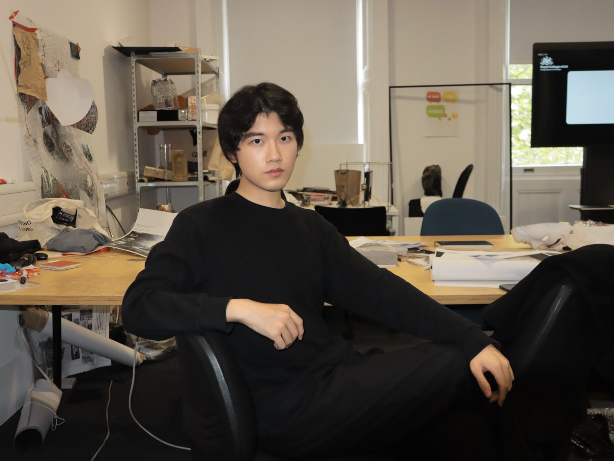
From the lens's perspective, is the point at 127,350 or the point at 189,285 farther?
the point at 127,350

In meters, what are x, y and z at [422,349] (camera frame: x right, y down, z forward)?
(0.24, 0.24, 1.07)

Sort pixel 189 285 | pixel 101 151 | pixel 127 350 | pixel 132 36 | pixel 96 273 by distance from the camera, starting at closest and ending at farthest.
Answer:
pixel 189 285 < pixel 96 273 < pixel 127 350 < pixel 101 151 < pixel 132 36

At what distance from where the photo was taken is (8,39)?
2.13 m

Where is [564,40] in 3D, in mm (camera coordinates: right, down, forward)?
(2529, -1862, 5173)

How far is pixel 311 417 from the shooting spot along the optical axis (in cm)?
103

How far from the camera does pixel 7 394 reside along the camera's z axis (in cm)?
208

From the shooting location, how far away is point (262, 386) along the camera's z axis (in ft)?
3.55

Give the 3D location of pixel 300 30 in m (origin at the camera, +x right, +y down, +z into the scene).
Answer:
(-0.06, -1.87, 4.86)

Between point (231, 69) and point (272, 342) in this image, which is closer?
point (272, 342)

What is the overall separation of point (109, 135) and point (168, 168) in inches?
24.3

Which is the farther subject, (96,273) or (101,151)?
(101,151)

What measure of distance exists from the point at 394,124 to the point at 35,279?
3.98 meters

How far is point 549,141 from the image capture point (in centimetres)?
370

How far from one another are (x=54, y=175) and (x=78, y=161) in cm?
29

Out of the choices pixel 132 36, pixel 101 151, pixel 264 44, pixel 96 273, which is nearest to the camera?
pixel 96 273

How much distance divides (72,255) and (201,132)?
205 cm

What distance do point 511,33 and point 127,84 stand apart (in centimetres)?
367

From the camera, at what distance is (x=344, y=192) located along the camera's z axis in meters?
3.81

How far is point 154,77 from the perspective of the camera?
4318 millimetres

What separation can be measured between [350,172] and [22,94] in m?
2.21

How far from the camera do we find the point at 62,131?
253 centimetres

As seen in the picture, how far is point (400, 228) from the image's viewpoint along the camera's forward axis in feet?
17.0
